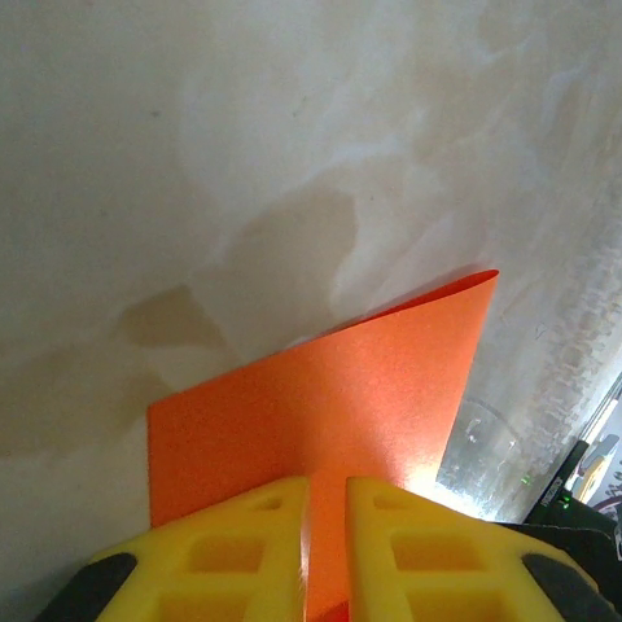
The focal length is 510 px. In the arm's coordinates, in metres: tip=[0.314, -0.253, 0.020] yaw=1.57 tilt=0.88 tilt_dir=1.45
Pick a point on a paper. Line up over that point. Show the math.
Paper: pixel (332, 389)
Where the gripper would land: (301, 483)
Error right in the picture ≈ 0.008 m
Error up in the picture ≈ 0.019 m
Picture right, in the arm's axes = (cos(yaw), sin(yaw)) = (cos(1.57), sin(1.57)) = (0.001, 1.000)
Picture up, in the arm's axes = (-sin(yaw), cos(yaw)) = (-1.000, 0.001)
Move = error right × picture right + error up × picture up = 0.008 × (0.001, 1.000) + 0.019 × (-1.000, 0.001) = (-0.019, 0.008) m
New position = tip + move = (0.314, -0.253) + (-0.019, 0.008) = (0.295, -0.245) m
Distance to move = √((-0.019)² + 0.008²) = 0.021 m
Already lined up (within 0.02 m)? 0.021 ≥ 0.02, so no
